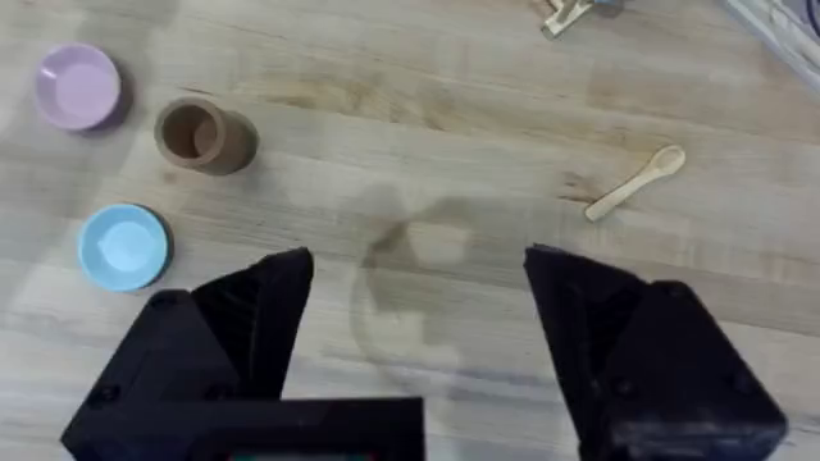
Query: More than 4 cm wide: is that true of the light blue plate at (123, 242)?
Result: Yes
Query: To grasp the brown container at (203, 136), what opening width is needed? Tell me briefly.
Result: A grasp on the brown container at (203, 136) requires a jaw opening of about 5.4 cm.
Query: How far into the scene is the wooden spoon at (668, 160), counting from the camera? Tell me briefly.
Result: The camera is separated from the wooden spoon at (668, 160) by 44.4 cm.
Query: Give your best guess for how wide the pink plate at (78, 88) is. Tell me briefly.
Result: The real width of the pink plate at (78, 88) is roughly 7.6 cm.
